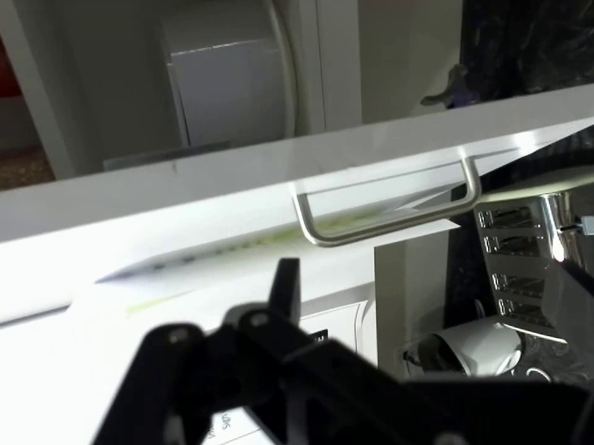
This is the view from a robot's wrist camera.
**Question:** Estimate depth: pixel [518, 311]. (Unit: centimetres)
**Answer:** I'd estimate 79.4 centimetres.

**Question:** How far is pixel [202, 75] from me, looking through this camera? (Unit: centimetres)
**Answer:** Around 52.9 centimetres.

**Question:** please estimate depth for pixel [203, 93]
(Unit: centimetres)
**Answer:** About 53.6 centimetres.

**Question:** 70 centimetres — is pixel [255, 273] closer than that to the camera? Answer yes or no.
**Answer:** Yes.

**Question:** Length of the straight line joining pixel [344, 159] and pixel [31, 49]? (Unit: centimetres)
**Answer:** Close to 39.1 centimetres.

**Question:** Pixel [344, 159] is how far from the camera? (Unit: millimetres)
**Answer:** Looks like 199 millimetres.

